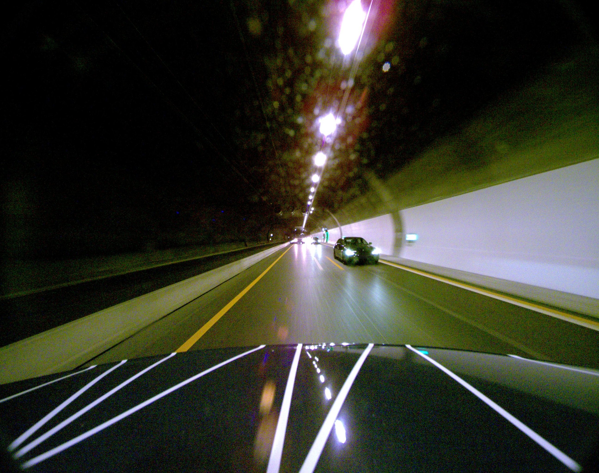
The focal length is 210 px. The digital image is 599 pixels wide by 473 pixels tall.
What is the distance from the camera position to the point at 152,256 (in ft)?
46.7

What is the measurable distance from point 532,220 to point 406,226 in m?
6.97

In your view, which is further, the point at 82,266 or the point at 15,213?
the point at 82,266

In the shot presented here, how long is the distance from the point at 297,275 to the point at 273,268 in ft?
8.28

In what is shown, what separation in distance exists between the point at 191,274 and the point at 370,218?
14937mm

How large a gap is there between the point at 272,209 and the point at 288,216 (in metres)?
22.0

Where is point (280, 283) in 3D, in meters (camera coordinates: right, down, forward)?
(-0.72, 1.61, 7.59)

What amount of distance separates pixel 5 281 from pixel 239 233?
91.0 ft

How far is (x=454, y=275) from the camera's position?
8.18m

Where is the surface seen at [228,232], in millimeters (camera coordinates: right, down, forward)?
(-10150, -832, 29697)

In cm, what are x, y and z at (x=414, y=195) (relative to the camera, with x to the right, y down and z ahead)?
(593, -228, 1097)

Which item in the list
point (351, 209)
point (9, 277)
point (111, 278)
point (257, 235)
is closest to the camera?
point (9, 277)

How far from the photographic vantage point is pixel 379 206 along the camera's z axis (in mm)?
15828

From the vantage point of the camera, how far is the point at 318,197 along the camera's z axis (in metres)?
29.1

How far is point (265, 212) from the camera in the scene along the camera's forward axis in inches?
1637

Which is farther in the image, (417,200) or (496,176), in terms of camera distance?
(417,200)

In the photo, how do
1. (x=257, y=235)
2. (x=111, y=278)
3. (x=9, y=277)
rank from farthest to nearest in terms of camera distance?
(x=257, y=235) > (x=111, y=278) > (x=9, y=277)

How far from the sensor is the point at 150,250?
1423cm

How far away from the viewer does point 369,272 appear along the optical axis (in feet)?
30.9

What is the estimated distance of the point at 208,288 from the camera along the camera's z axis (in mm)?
6176

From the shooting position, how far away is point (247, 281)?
8.20 metres

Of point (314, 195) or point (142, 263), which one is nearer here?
point (142, 263)

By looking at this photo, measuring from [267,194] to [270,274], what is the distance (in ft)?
72.5
